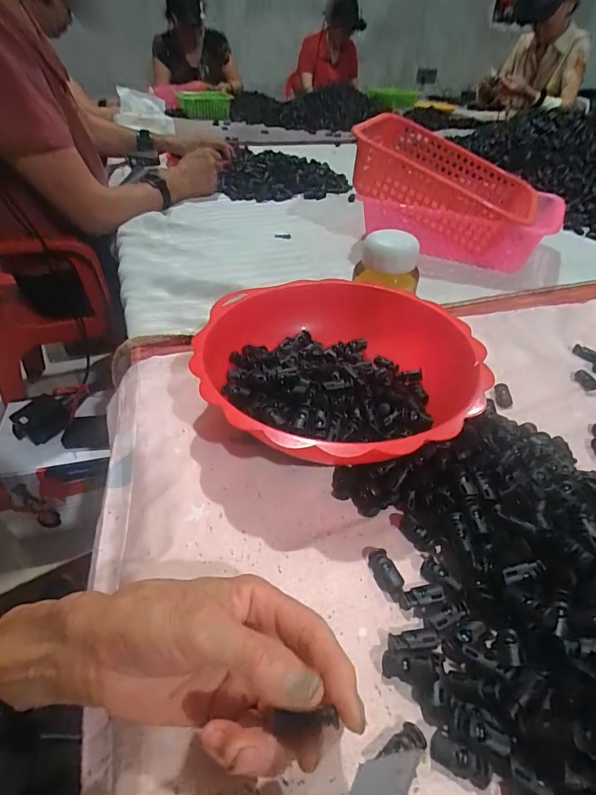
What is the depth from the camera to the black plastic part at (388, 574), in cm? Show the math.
Edges: (371, 550), (399, 595)
Physical span across the line of sight ≈ 3.5 cm
Span in the image = √((399 - 371)² + (595 - 550)²) = 53 px
Focal length ≈ 420 px
Distance = focal length × physical span / span in the image = 420 × 3.5 / 53 = 27.7 cm
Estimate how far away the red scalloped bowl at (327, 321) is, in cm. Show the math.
Edges: (189, 371), (492, 373)
Physical span across the line of sight ≈ 27.3 cm
Span in the image = √((492 - 189)² + (373 - 371)²) = 303 px
Distance = focal length × physical span / span in the image = 420 × 27.3 / 303 = 37.8 cm
